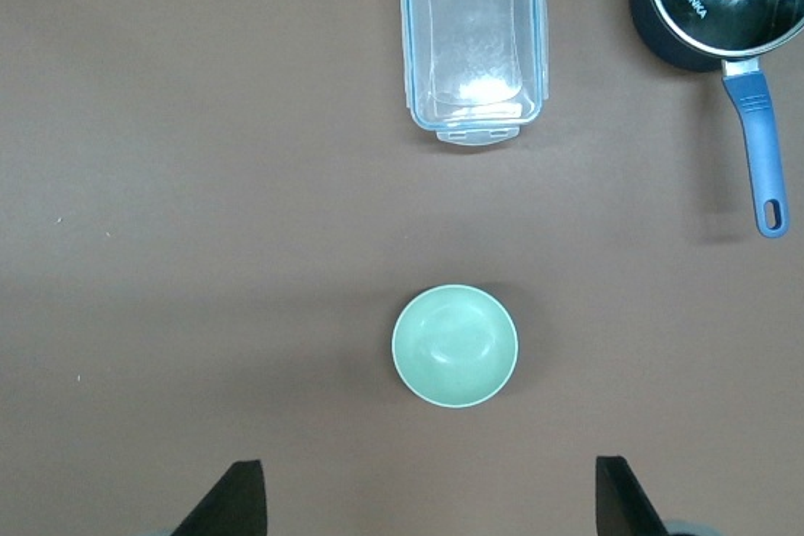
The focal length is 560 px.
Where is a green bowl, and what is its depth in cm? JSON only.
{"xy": [456, 344], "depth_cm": 63.4}
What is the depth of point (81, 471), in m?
0.669
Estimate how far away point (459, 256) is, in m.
0.632
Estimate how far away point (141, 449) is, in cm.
66.4
